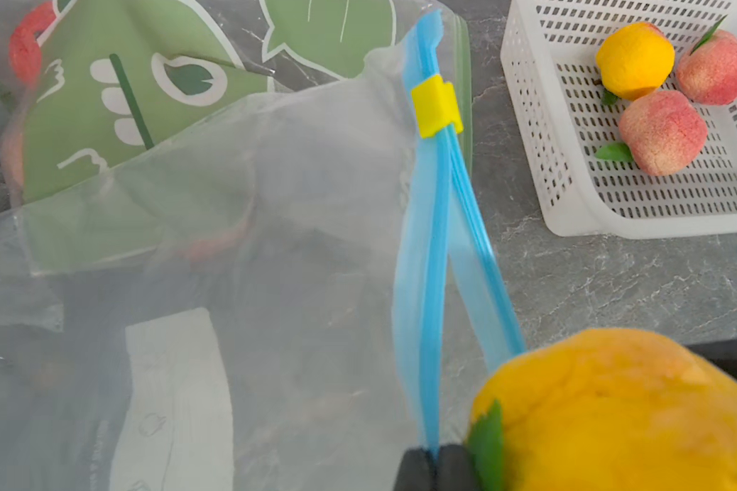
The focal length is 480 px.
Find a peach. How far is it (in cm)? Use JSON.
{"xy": [664, 131], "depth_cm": 43.0}
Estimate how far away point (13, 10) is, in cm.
28.5
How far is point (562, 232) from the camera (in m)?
0.41
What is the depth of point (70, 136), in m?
0.25
